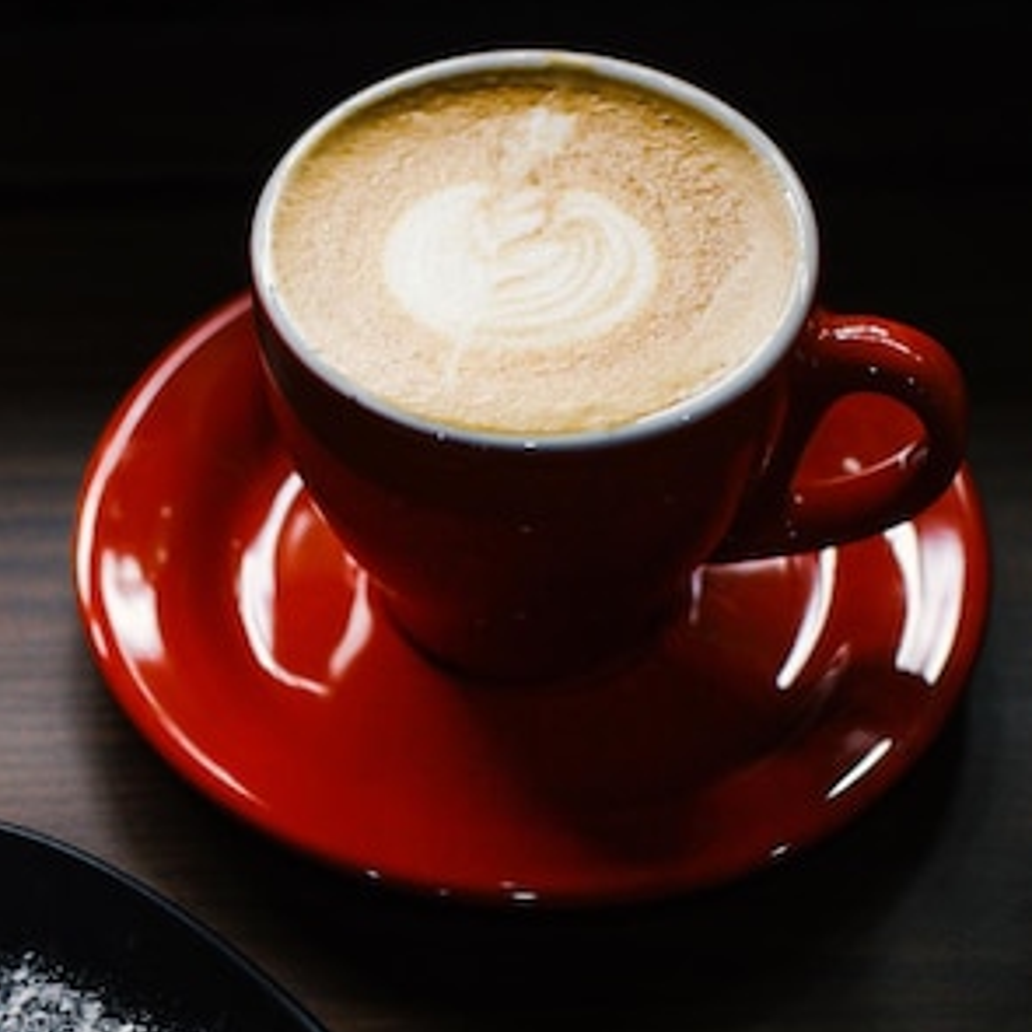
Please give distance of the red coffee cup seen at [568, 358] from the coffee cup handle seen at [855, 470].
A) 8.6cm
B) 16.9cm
A
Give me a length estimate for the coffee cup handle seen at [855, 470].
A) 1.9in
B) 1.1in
A
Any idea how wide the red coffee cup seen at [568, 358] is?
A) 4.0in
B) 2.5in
A
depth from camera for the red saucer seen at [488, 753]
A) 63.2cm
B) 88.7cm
A
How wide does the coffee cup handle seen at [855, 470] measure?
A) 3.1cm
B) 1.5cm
A
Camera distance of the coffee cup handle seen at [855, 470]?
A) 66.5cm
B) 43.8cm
A
